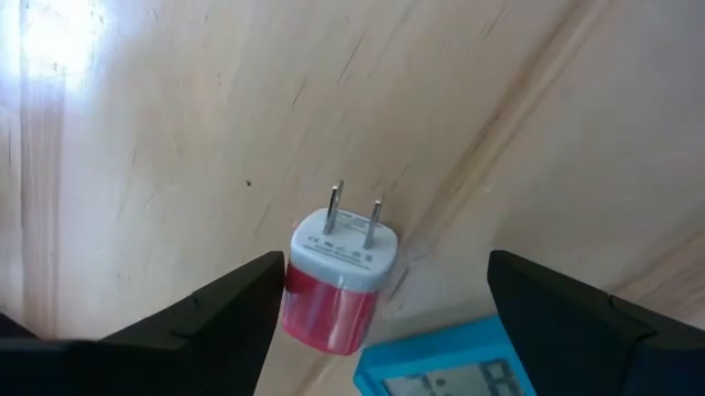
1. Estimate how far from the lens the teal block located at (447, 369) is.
11.9cm
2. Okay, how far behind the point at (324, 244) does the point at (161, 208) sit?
4.1cm
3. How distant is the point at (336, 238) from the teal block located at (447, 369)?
5.9cm
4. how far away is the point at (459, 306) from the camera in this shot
12.3cm
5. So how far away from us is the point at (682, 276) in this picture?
9.9cm
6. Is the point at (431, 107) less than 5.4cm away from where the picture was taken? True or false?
False
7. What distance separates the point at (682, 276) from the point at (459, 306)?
6.2cm
